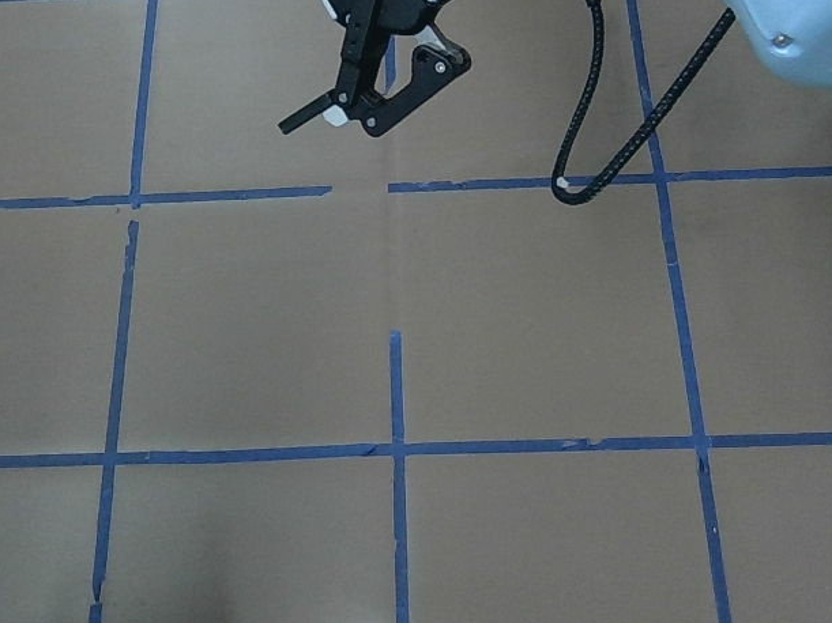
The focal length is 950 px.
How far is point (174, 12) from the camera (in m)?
0.984
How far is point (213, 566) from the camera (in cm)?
75.3
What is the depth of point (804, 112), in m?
0.897
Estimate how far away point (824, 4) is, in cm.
29.1
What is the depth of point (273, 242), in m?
0.868
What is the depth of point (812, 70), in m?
0.320
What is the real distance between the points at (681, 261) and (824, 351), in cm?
13.6
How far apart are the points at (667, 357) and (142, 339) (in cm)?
45.3
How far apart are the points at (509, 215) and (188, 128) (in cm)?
32.0
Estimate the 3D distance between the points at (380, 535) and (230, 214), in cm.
31.3
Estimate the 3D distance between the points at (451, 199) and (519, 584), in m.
0.332
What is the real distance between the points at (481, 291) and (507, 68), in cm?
23.5
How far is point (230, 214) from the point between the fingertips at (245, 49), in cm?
38.5
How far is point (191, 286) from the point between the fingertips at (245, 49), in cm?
39.1
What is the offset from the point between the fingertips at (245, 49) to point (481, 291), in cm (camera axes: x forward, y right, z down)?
32.5, 16.4, 16.0
